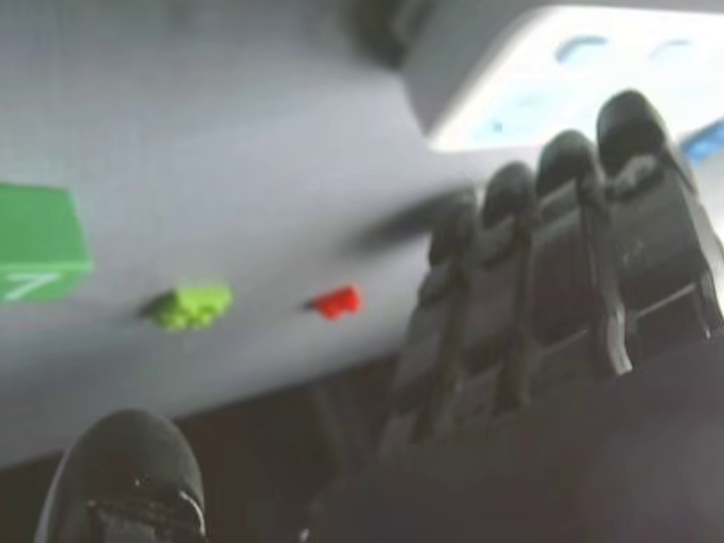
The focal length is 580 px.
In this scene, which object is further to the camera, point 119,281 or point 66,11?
point 119,281

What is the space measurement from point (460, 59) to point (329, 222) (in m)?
0.178

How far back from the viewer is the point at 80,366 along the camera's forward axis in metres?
0.442

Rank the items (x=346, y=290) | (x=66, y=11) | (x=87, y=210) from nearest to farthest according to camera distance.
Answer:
1. (x=66, y=11)
2. (x=87, y=210)
3. (x=346, y=290)

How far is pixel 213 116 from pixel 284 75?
0.094 ft

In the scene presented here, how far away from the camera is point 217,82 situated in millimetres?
198

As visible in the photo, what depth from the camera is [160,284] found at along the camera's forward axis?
348 millimetres

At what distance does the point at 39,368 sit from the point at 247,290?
142 mm

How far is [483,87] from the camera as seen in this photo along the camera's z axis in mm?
176

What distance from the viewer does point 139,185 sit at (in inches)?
9.44

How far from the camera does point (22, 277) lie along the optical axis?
0.664 feet

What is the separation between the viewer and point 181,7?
6.50 inches

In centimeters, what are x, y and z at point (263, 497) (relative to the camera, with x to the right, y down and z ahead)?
(-15.1, 35.0, 90.9)

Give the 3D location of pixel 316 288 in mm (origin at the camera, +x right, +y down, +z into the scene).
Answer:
(-34, 14, 467)

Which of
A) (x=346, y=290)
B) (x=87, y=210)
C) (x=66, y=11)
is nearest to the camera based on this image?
(x=66, y=11)

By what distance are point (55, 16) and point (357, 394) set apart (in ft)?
2.926

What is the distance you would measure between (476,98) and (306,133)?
0.085 m

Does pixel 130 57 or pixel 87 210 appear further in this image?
pixel 87 210

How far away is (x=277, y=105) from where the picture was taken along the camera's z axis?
219 millimetres

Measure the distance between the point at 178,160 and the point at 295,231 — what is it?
0.372 ft

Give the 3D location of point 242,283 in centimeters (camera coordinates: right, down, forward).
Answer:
(-7.5, 0.8, 39.3)

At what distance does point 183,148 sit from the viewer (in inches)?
8.88

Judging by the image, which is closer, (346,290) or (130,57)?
(130,57)
